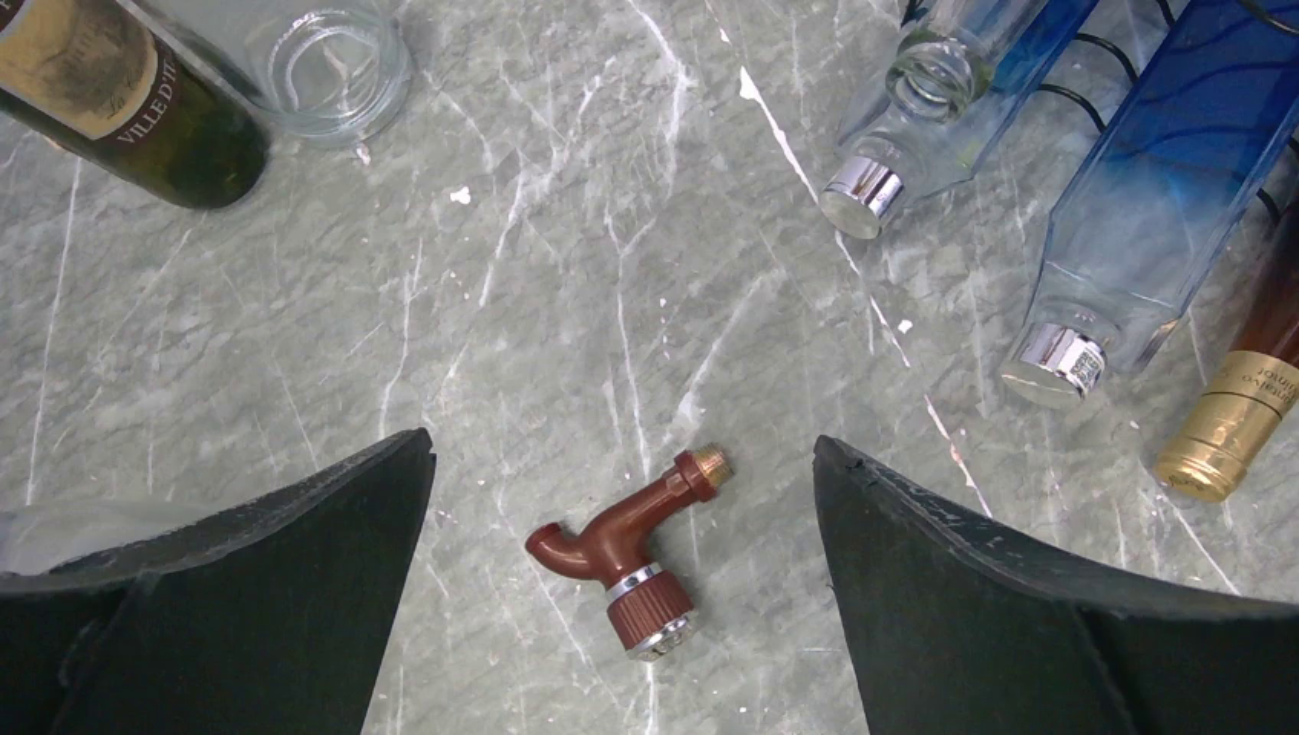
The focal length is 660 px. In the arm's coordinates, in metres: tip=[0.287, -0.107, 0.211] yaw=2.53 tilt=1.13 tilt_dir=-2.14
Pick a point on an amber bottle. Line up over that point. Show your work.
Amber bottle: at (1201, 466)
Going straight down, the gripper lands at: (673, 496)
Error right in the picture ≈ 0.224 m
Error up in the picture ≈ 0.011 m
Picture right, in the arm's axes = (cos(yaw), sin(yaw)) = (cos(2.53), sin(2.53)) = (-0.819, 0.574)
Picture up, in the arm's axes = (-sin(yaw), cos(yaw)) = (-0.574, -0.819)
Move = error right * picture right + error up * picture up = 0.224 * (-0.819, 0.574) + 0.011 * (-0.574, -0.819) = (-0.190, 0.120) m
Goal = tip + move = (0.287, -0.107) + (-0.190, 0.120) = (0.097, 0.013) m
Distance to move = sqrt((-0.190)^2 + 0.120^2) = 0.225 m
Lined up to begin with (within 0.02 m)? 0.225 >= 0.02, so no
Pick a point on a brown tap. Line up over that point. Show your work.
Brown tap: at (651, 608)
Going straight down, the gripper lands at: (673, 496)
Error right in the picture ≈ -0.009 m
Error up in the picture ≈ -0.050 m
Picture right, in the arm's axes = (cos(yaw), sin(yaw)) = (cos(2.53), sin(2.53)) = (-0.819, 0.574)
Picture up, in the arm's axes = (-sin(yaw), cos(yaw)) = (-0.574, -0.819)
Move = error right * picture right + error up * picture up = -0.009 * (-0.819, 0.574) + (-0.050) * (-0.574, -0.819) = (0.036, 0.036) m
Goal = tip + move = (0.287, -0.107) + (0.036, 0.036) = (0.323, -0.071) m
Distance to move = sqrt(0.036^2 + 0.036^2) = 0.051 m
Lined up to begin with (within 0.02 m)? 0.051 >= 0.02, so no
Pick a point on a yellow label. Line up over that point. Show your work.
Yellow label: at (78, 52)
Going straight down, the gripper lands at: (673, 496)
Error right in the picture ≈ -0.253 m
Error up in the picture ≈ 0.184 m
Picture right, in the arm's axes = (cos(yaw), sin(yaw)) = (cos(2.53), sin(2.53)) = (-0.819, 0.574)
Picture up, in the arm's axes = (-sin(yaw), cos(yaw)) = (-0.574, -0.819)
Move = error right * picture right + error up * picture up = -0.253 * (-0.819, 0.574) + 0.184 * (-0.574, -0.819) = (0.102, -0.296) m
Goal = tip + move = (0.287, -0.107) + (0.102, -0.296) = (0.389, -0.403) m
Distance to move = sqrt(0.102^2 + (-0.296)^2) = 0.313 m
Lined up to begin with (within 0.02 m)? 0.313 >= 0.02, so no
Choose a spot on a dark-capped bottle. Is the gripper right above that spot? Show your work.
Dark-capped bottle: at (101, 88)
Going straight down, the gripper lands at: (673, 496)
Error right in the picture ≈ -0.258 m
Error up in the picture ≈ 0.180 m
Picture right, in the arm's axes = (cos(yaw), sin(yaw)) = (cos(2.53), sin(2.53)) = (-0.819, 0.574)
Picture up, in the arm's axes = (-sin(yaw), cos(yaw)) = (-0.574, -0.819)
Move = error right * picture right + error up * picture up = -0.258 * (-0.819, 0.574) + 0.180 * (-0.574, -0.819) = (0.108, -0.296) m
Goal = tip + move = (0.287, -0.107) + (0.108, -0.296) = (0.395, -0.403) m
Distance to move = sqrt(0.108^2 + (-0.296)^2) = 0.315 m
Lined up (within 0.02 m)? 0.315 >= 0.02, so no
